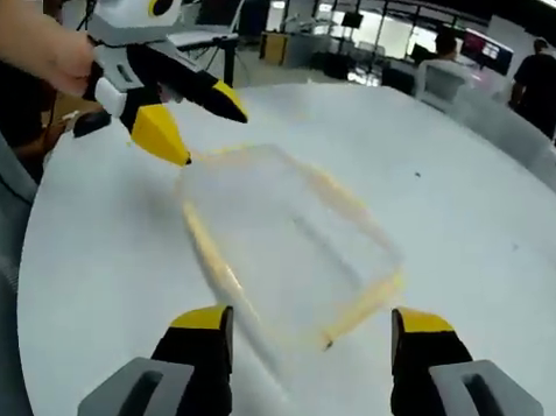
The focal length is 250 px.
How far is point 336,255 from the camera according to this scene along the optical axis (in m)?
0.228

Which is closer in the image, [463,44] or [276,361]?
[276,361]

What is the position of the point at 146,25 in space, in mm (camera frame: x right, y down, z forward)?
(-116, -148, 140)

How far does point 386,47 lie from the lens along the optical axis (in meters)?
4.148

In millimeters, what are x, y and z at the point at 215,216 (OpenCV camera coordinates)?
(-67, 9, 256)

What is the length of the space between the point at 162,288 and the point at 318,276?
0.451 feet

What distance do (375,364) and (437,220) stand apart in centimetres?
21.2

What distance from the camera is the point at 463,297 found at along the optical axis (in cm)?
18.8

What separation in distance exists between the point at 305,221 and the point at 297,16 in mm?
6128

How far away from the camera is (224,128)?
1.365 ft

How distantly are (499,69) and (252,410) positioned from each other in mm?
3382

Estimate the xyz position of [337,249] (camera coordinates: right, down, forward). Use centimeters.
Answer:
(5.7, 4.1, 23.3)

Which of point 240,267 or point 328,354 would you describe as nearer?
point 328,354

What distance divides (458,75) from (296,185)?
78.83 inches

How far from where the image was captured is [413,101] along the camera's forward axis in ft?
2.571

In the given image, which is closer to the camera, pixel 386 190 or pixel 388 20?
pixel 386 190

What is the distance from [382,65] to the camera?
4018mm

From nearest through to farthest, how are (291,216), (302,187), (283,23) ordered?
(291,216)
(302,187)
(283,23)

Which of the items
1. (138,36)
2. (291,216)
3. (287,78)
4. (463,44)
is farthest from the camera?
(287,78)

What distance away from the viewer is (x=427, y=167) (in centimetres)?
38.1

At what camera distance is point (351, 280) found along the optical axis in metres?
0.208

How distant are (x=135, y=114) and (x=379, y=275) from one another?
9.40 inches

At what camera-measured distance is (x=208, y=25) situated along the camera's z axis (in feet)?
1.943
